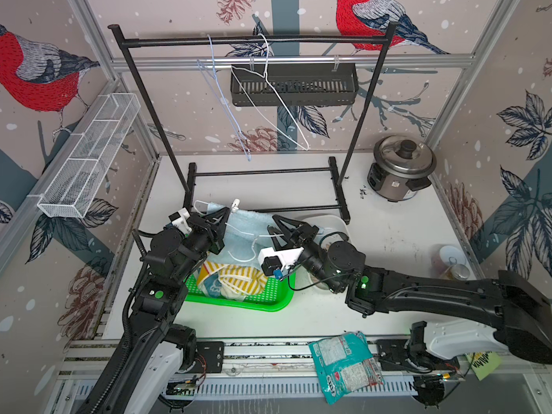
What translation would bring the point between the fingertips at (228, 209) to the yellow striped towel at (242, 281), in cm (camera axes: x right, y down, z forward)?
2.6, 21.7, 9.1
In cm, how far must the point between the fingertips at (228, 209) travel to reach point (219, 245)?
9.7
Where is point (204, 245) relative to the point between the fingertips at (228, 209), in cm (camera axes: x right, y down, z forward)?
-4.0, 7.0, -9.0
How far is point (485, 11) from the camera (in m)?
0.851
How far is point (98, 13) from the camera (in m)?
0.847
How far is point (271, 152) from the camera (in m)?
1.278
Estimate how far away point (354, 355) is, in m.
0.722
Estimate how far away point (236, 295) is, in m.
0.822
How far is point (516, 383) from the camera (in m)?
0.719
